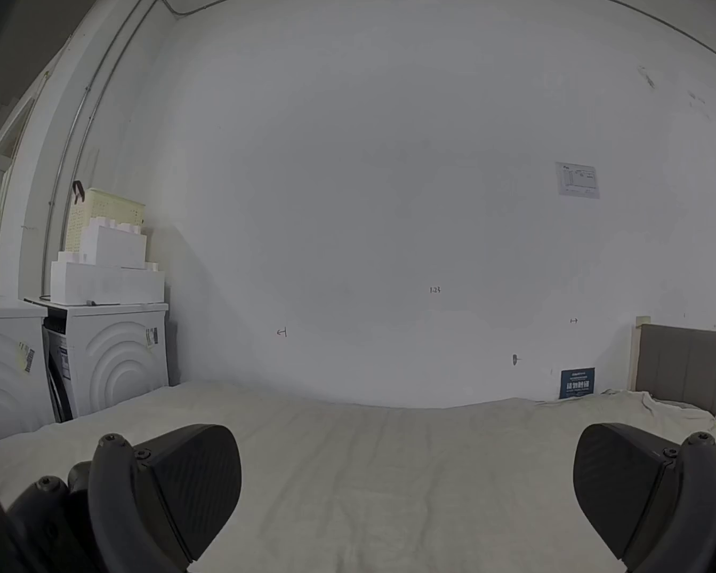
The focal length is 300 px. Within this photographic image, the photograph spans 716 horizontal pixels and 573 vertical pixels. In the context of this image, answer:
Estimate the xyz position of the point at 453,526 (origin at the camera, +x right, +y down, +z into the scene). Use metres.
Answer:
(0.153, 0.443, 0.421)

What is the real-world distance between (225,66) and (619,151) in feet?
7.544

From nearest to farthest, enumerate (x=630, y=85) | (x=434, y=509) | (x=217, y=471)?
(x=217, y=471)
(x=434, y=509)
(x=630, y=85)

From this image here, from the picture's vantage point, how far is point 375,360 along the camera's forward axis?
1.200 metres

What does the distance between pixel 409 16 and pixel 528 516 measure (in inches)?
84.49

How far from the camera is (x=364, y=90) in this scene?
1.261m

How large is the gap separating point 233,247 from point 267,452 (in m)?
0.951

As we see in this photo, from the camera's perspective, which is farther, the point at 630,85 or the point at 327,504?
the point at 630,85

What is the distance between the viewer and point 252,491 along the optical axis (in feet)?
1.751

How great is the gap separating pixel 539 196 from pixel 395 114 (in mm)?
742

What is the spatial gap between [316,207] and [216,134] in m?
0.789

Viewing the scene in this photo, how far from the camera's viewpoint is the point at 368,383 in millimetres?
1201

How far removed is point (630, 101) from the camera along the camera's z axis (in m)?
0.969

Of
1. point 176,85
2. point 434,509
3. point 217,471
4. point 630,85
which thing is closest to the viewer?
point 217,471

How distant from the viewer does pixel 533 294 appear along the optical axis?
1.084 metres

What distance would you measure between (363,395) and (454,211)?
0.849 metres

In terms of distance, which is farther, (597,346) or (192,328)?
(192,328)

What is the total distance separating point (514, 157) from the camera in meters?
1.113

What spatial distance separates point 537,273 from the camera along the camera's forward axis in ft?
3.554

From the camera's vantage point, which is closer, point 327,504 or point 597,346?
point 327,504

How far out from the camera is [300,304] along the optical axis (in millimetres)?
1276

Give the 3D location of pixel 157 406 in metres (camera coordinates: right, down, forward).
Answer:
(-0.730, 0.422, 0.889)

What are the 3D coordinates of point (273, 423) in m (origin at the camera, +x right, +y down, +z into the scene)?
(-0.287, 0.440, 0.906)
